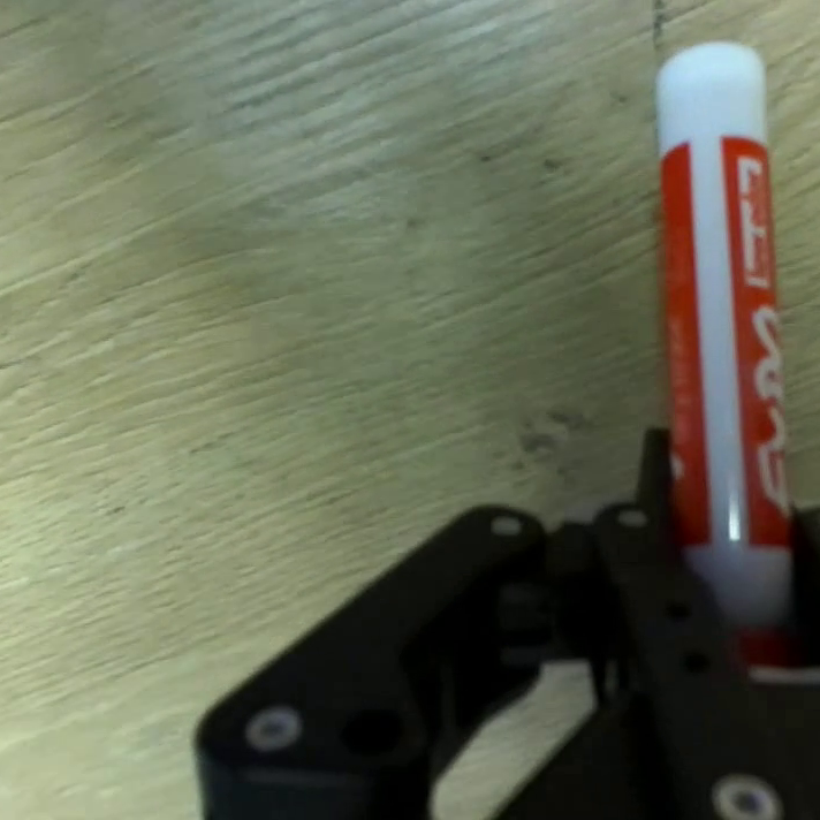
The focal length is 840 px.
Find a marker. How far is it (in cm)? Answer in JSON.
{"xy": [731, 499], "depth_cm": 13.2}
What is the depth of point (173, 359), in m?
0.205
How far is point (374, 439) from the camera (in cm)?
21.1
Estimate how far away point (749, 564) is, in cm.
13.0
